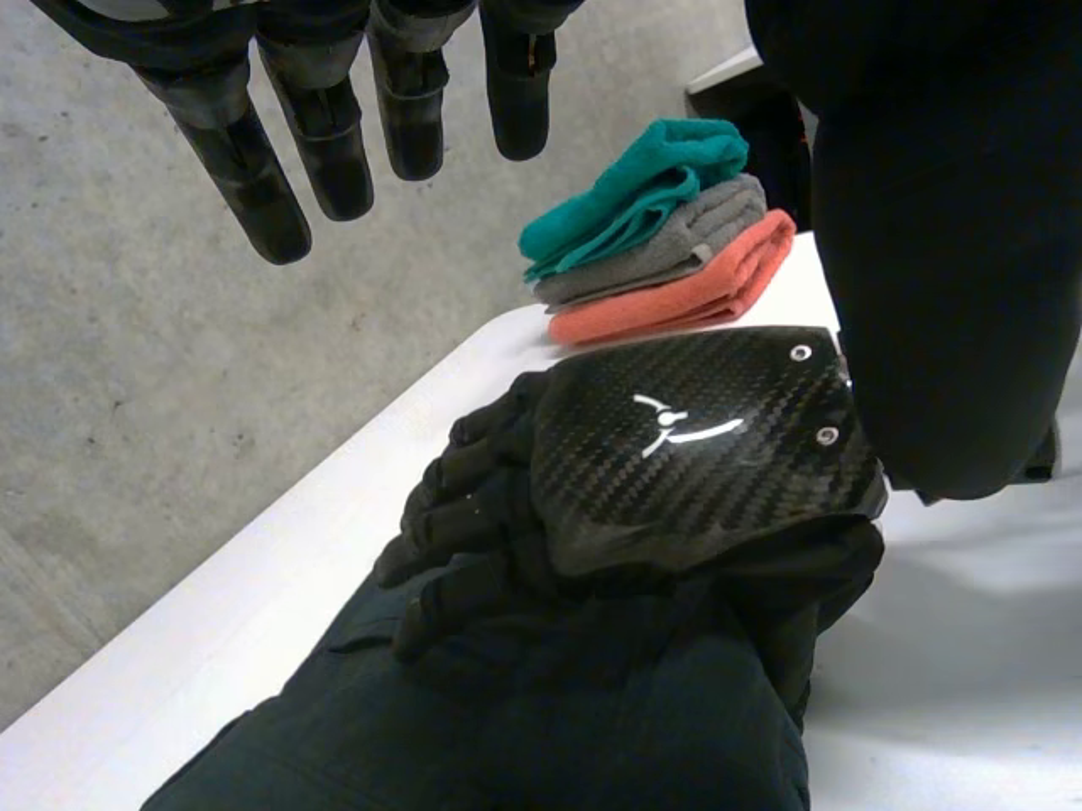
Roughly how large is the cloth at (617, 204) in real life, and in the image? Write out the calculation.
True span ~ 24.1 cm
Opposite edges: (525, 272), (730, 122)
Apparent span = sqrt((730 - 525)**2 + (272 - 122)**2) = 254 px
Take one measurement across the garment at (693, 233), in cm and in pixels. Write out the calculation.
True span ~ 21.2 cm
Opposite edges: (567, 303), (763, 196)
Apparent span = sqrt((763 - 567)**2 + (303 - 196)**2) = 223 px
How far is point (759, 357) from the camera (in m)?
0.187
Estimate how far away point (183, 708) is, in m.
0.425
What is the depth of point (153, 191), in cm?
64.1
